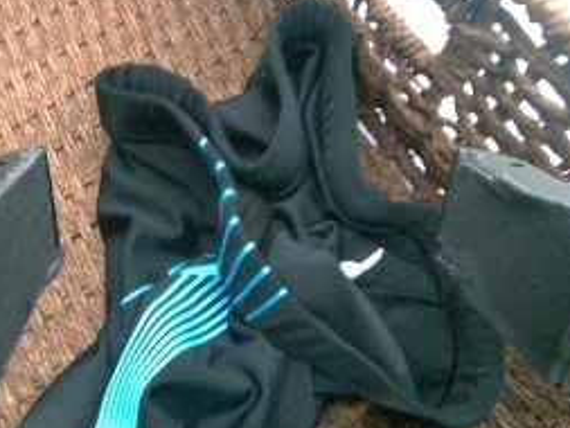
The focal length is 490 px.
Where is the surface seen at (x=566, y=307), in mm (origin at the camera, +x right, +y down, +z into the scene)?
(42, 14, 79)

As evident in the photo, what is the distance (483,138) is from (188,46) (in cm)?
15.7

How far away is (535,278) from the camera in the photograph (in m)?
0.085

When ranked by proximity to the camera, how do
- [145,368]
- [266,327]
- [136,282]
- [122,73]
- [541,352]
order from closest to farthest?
1. [541,352]
2. [145,368]
3. [266,327]
4. [136,282]
5. [122,73]

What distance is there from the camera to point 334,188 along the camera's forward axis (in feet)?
0.699

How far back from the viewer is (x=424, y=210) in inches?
8.35

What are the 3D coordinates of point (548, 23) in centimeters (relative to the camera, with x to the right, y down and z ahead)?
(7.5, -5.5, 15.3)

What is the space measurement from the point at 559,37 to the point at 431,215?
0.082 metres

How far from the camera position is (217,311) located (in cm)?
19.1

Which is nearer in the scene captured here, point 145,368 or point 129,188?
point 145,368

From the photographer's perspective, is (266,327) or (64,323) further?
(64,323)

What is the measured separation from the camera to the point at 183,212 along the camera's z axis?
0.211 meters

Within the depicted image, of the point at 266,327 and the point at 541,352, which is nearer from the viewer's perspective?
the point at 541,352

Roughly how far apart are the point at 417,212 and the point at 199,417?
0.120 m

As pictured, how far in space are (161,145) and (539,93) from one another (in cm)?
14.5

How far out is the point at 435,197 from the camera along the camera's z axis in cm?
24.4

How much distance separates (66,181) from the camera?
238 millimetres

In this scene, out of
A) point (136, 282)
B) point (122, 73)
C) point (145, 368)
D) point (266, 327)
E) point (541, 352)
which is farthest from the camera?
point (122, 73)

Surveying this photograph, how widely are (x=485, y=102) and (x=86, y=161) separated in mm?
182

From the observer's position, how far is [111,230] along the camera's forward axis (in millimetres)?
219

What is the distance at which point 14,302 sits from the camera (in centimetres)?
8.0

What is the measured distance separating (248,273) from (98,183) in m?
0.113

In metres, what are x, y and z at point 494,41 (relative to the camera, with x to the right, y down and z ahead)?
(0.067, -0.056, 0.169)
